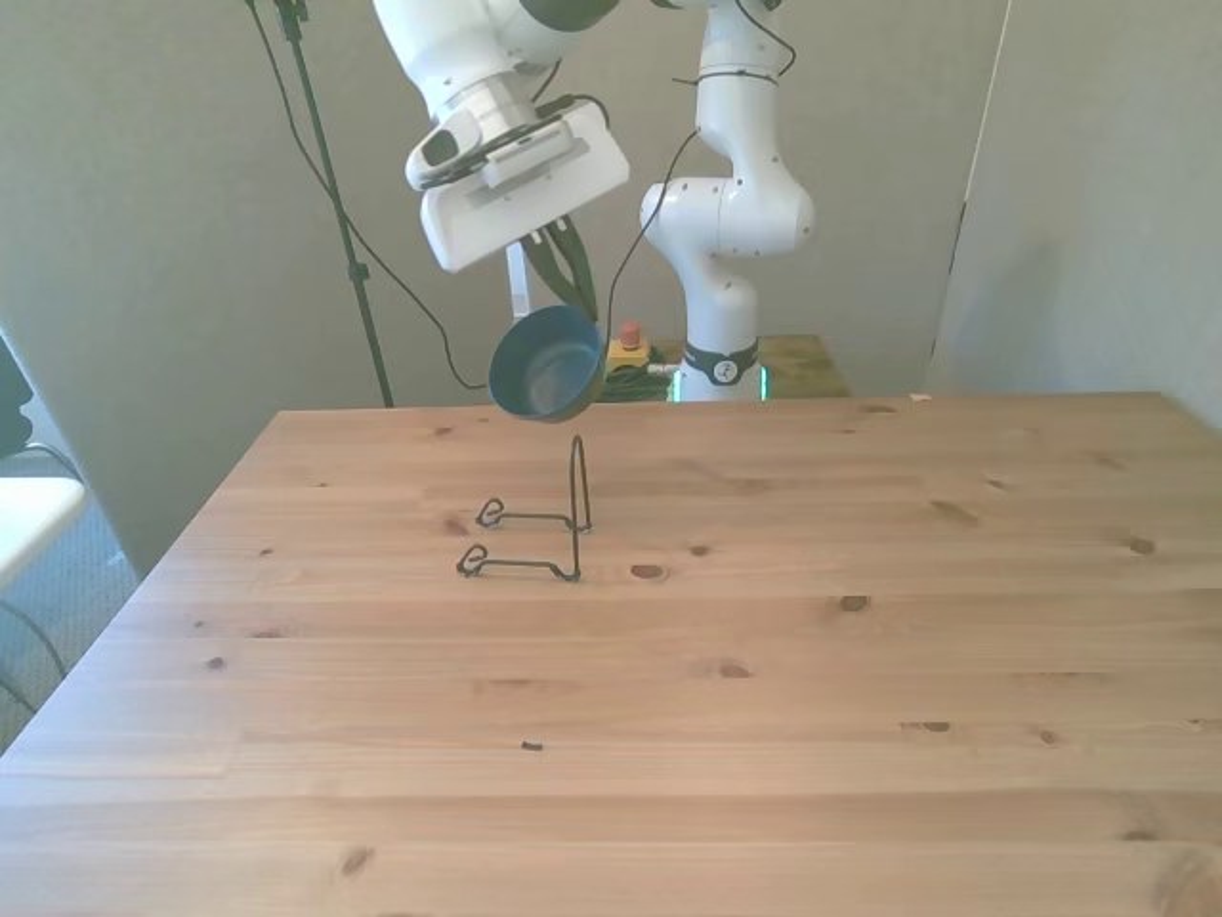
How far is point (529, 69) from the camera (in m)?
0.710
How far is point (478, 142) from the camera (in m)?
0.646
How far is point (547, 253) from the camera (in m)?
0.700
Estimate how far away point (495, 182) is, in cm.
67.6
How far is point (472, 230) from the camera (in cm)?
67.1
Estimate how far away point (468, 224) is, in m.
0.670
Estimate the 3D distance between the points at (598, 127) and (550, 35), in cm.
8.5
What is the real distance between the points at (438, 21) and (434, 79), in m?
0.043
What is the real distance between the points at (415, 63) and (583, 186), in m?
0.174
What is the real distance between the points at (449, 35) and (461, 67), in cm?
2.6
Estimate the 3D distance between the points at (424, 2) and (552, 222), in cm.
20.1
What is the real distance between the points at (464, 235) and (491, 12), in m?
0.196
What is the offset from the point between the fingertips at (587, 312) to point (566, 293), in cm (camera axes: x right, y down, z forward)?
-1.9, -1.4, -1.9
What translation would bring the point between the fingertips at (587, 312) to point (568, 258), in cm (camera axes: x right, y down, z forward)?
-1.7, -4.6, -2.2
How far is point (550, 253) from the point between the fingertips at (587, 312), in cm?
6.6
